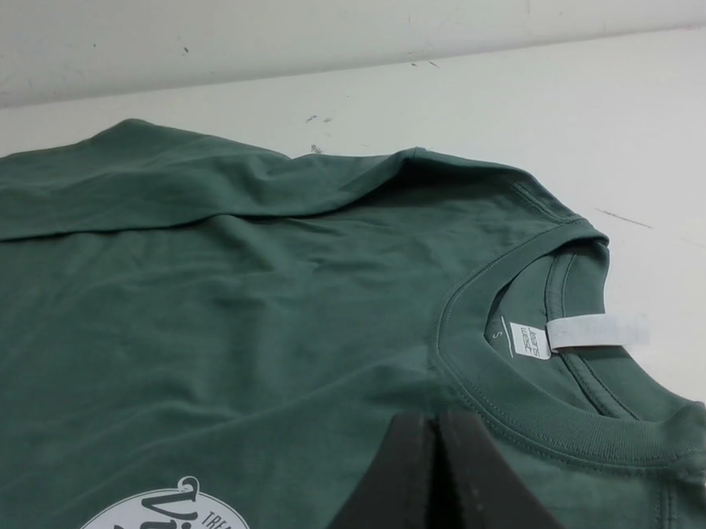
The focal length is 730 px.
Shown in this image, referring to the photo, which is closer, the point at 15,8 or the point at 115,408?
the point at 115,408

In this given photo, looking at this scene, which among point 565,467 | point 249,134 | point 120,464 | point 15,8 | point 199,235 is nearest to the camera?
point 565,467

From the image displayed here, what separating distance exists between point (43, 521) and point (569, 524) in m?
0.207

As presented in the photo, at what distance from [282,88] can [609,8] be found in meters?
0.337

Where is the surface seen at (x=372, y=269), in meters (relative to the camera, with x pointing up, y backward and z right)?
(-0.003, -0.428, 0.011)

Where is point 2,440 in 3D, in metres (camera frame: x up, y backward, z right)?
(-0.081, -0.349, -0.160)

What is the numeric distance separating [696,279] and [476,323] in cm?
12.5

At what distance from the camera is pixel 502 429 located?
300mm

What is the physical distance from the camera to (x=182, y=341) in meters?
0.394

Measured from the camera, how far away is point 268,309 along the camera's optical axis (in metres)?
0.407

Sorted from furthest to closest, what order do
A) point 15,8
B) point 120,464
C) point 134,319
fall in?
point 15,8
point 134,319
point 120,464

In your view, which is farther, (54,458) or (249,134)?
(249,134)

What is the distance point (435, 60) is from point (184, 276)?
0.405 metres

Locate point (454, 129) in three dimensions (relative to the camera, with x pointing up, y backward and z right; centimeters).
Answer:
(10.9, -58.6, 8.2)

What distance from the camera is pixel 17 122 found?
0.732 m

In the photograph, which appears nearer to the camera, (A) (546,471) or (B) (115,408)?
(A) (546,471)

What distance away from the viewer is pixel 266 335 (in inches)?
15.26

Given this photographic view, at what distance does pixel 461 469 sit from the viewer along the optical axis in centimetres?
9.3

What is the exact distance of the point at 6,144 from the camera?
0.684 metres

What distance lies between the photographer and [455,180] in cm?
48.4

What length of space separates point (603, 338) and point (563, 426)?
6.0cm

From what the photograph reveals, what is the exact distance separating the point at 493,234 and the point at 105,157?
33.3 cm

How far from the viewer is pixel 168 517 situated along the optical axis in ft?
0.969
